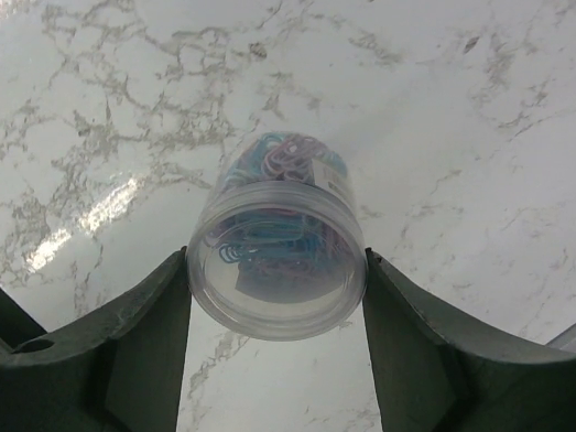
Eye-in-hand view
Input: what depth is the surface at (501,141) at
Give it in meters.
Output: 0.33 m
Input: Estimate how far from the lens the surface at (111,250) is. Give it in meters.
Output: 0.29 m
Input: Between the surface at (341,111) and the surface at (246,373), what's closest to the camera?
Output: the surface at (341,111)
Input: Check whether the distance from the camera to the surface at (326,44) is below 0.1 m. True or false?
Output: false
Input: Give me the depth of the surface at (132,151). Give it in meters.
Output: 0.27 m
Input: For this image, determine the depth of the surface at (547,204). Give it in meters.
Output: 0.35 m
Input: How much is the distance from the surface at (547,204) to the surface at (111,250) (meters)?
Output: 0.34 m
